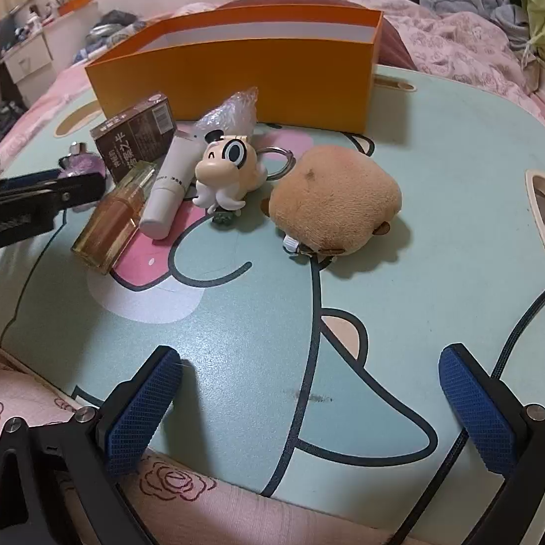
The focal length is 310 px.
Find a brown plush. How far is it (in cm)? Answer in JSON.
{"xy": [336, 199], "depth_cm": 12.0}
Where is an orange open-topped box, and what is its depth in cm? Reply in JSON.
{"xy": [309, 58], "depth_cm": 14.9}
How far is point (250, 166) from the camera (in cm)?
13.8
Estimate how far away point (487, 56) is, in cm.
51.7
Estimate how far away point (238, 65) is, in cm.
15.9
